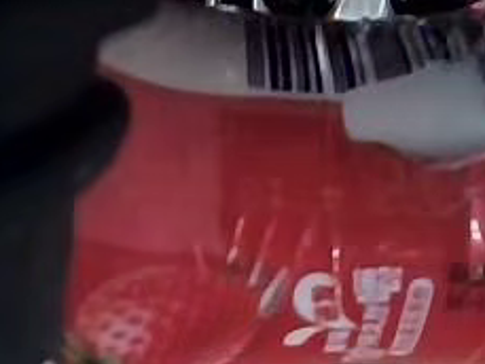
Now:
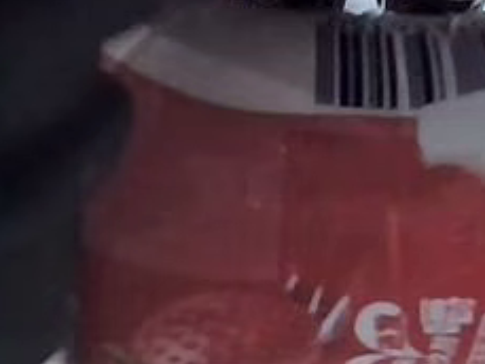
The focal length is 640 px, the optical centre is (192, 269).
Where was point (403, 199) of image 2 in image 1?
moved
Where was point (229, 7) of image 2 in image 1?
on the gripper
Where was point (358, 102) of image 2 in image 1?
moved
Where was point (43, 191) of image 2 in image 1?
on the gripper
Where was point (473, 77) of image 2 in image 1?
moved
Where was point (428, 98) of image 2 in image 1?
moved
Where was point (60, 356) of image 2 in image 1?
on the gripper
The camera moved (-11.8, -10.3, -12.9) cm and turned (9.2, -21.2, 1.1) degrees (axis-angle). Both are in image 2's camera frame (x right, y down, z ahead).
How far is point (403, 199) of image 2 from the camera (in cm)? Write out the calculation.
Match in image 1: it moved, so can't triangulate
Estimated depth ≈ 8.7 cm
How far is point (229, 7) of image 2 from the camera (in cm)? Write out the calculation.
Match in image 1: it moves with the camera, so can't triangulate
Estimated depth ≈ 9.3 cm
